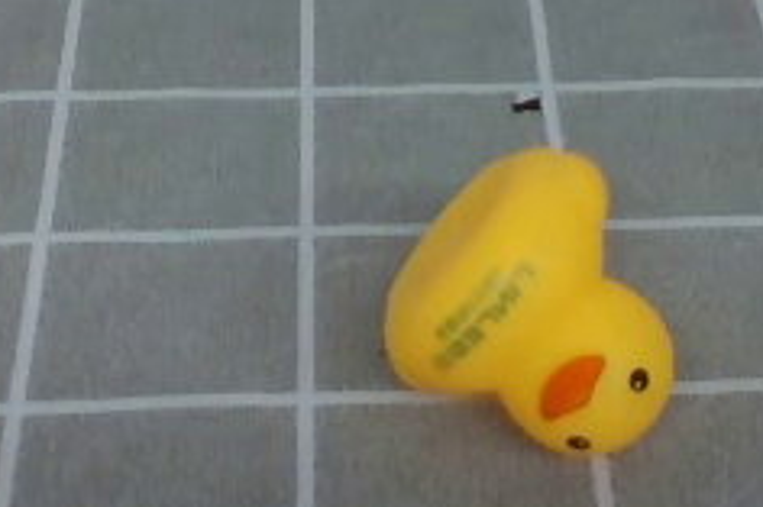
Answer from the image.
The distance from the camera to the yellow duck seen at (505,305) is 31.0 cm.
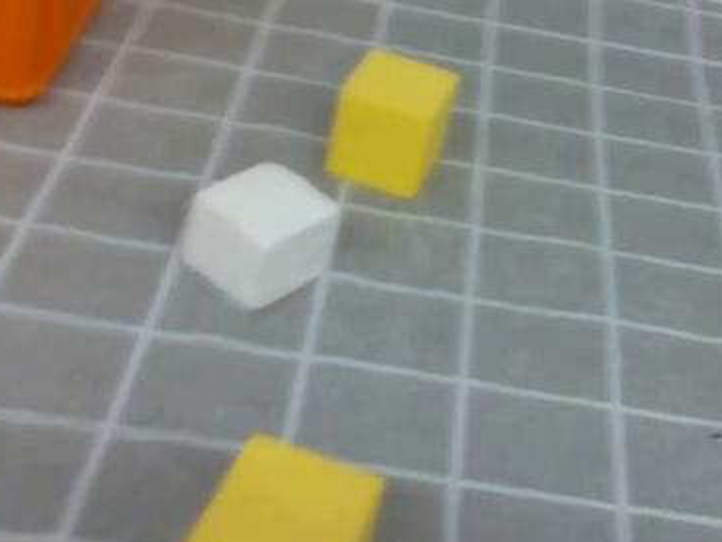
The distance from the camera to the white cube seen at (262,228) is 36.4 cm.
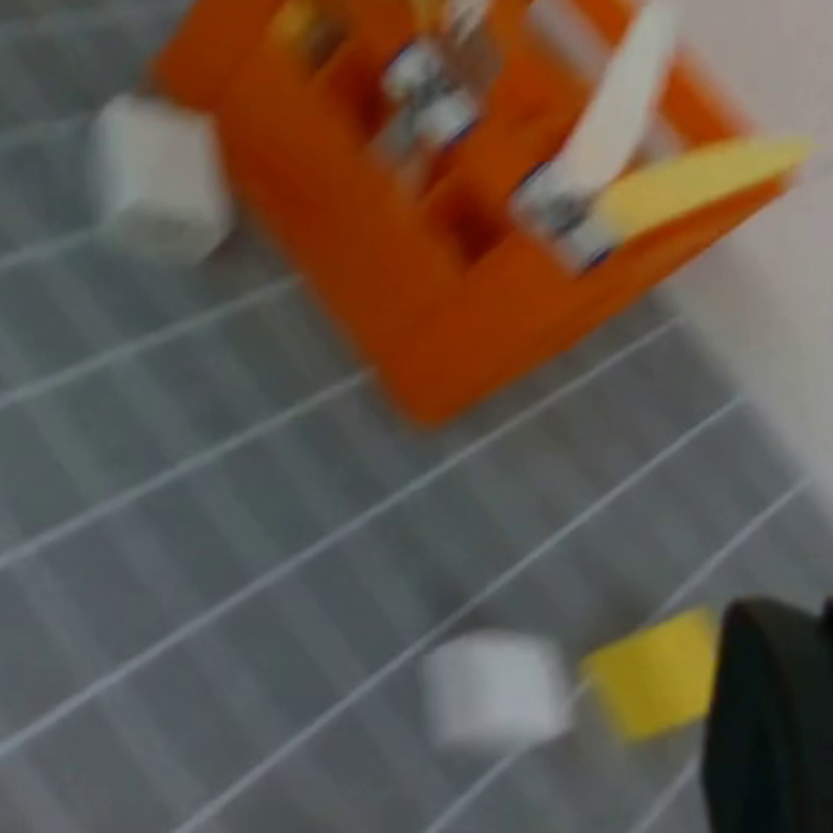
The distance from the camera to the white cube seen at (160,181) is 49.5 cm.
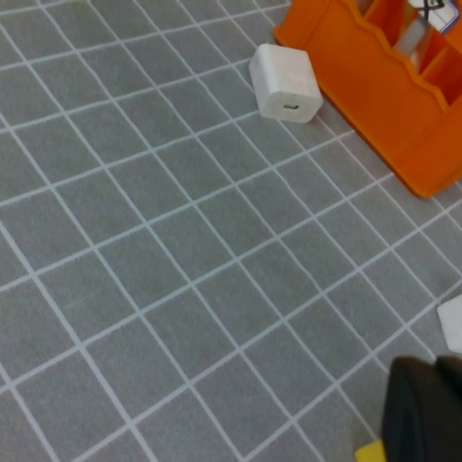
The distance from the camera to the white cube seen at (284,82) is 45.3 cm.
